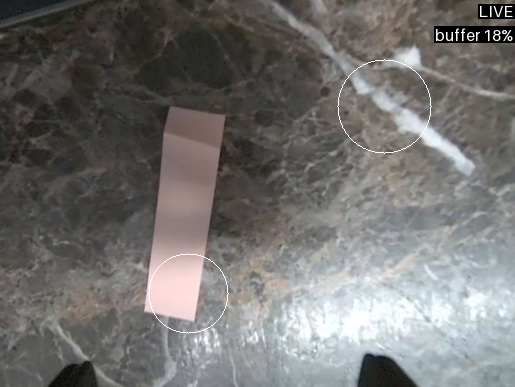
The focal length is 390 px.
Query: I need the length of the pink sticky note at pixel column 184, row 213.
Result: 7.2 cm, roughly.
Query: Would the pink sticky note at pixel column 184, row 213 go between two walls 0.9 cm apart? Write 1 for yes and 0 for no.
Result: 0
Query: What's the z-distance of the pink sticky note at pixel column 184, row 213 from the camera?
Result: The pink sticky note at pixel column 184, row 213 sits about 13.9 cm away.
